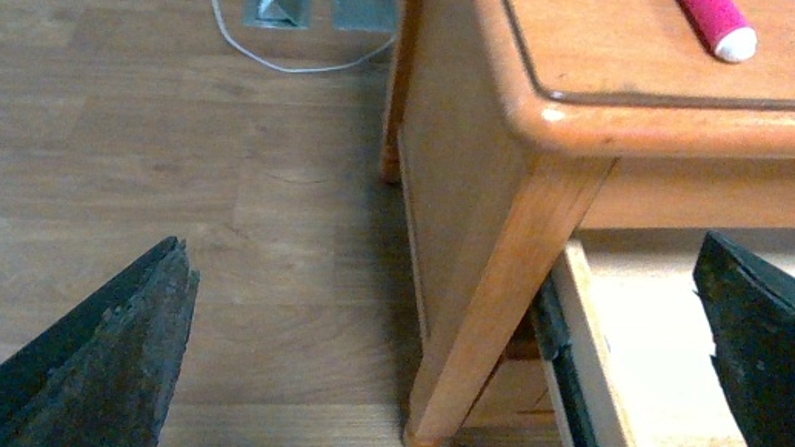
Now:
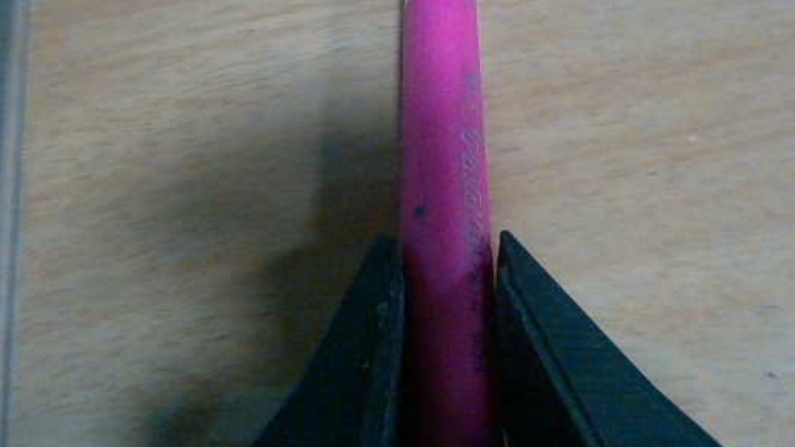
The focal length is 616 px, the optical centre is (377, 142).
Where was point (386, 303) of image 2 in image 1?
on the gripper
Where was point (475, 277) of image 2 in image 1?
on the gripper
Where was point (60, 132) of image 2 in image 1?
out of view
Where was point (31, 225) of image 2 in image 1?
out of view
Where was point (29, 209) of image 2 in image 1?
out of view
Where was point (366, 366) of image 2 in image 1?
on the gripper
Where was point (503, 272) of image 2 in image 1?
on the gripper
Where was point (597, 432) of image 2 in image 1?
on the gripper
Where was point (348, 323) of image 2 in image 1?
on the gripper
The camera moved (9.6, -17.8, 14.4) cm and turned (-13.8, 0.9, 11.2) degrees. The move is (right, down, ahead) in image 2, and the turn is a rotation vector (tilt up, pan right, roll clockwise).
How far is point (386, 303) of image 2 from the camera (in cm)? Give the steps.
Match in image 1: it moves with the camera, so can't triangulate
Depth ≈ 8.1 cm
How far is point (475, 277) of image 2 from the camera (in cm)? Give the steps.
Match in image 1: it moves with the camera, so can't triangulate
Depth ≈ 9.0 cm
